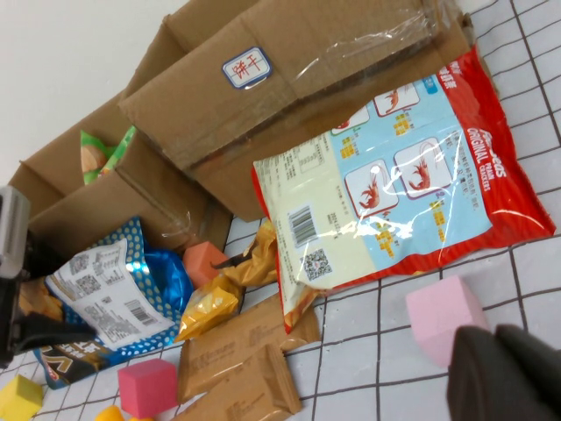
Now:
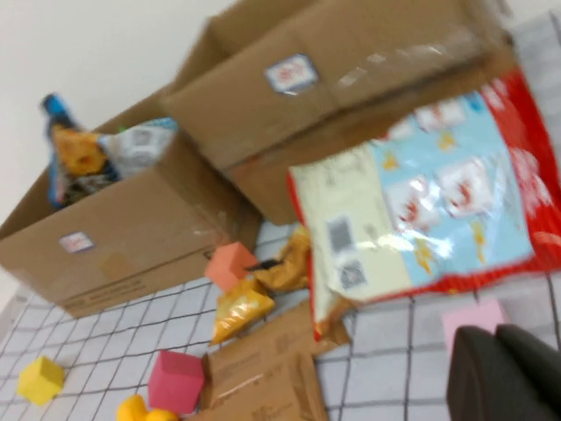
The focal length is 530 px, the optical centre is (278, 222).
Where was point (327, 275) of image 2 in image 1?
[292, 267]
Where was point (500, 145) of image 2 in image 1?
[455, 124]
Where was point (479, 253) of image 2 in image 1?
[440, 233]
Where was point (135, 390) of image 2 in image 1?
[113, 401]
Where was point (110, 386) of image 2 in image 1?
[89, 399]
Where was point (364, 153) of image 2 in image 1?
[323, 142]
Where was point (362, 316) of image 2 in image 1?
[331, 303]
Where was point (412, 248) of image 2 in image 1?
[374, 233]
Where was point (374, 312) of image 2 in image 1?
[344, 300]
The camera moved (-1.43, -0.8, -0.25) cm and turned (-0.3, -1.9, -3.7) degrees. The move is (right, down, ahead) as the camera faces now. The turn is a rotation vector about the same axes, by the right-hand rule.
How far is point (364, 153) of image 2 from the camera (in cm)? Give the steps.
Match in image 1: (323, 142)
Lens distortion: small
With the camera's turn undone = (323, 142) rotated by (0.3, 1.9, 3.7) degrees = (346, 143)
Shift in x = 346 - 364 = -18 px
Pixels from centre = 346 - 278 = 68 px
Depth = (focal length · move right - pixels from centre · move ahead) / shift = (530 · (-1.43) - 68 · (-0.25)) / (-18) = (-757.9 - (-17)) / (-18) = -740.9 / (-18) = 41.2 cm
